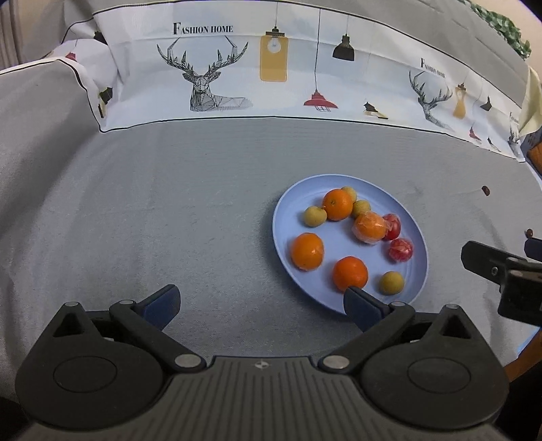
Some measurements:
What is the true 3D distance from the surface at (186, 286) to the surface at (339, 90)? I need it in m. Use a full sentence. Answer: The actual distance between the surface at (186, 286) and the surface at (339, 90) is close to 0.541m.
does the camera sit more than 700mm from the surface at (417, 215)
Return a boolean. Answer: False
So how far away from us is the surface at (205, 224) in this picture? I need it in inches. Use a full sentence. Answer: The surface at (205, 224) is at a depth of 11.4in.
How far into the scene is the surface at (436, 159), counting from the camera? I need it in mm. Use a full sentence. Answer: Measured from the camera, the surface at (436, 159) is 445mm away.
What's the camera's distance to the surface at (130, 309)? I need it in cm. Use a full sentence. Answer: The camera sees the surface at (130, 309) at a depth of 9.1cm.
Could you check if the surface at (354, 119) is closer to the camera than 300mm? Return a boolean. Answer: False
